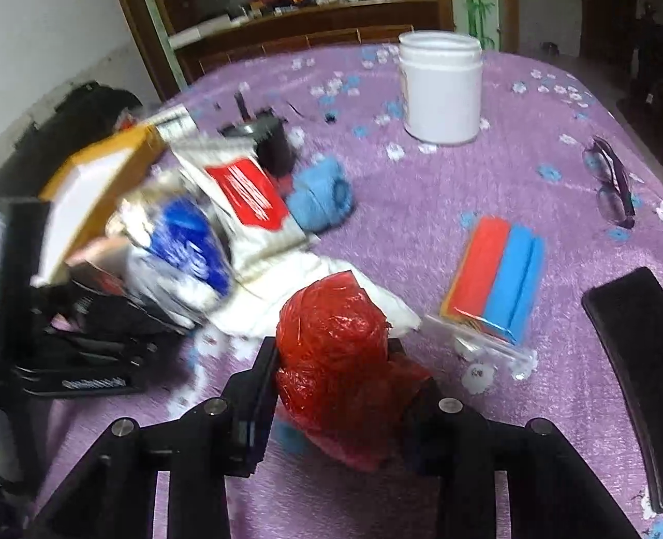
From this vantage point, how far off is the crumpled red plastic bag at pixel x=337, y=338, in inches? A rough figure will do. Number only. 4
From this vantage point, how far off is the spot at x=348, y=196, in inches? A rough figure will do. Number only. 9
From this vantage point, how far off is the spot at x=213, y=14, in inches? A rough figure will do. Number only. 44
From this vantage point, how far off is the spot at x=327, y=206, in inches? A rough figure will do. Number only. 9
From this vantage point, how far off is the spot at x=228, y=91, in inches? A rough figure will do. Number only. 21
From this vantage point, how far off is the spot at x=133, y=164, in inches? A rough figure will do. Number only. 14
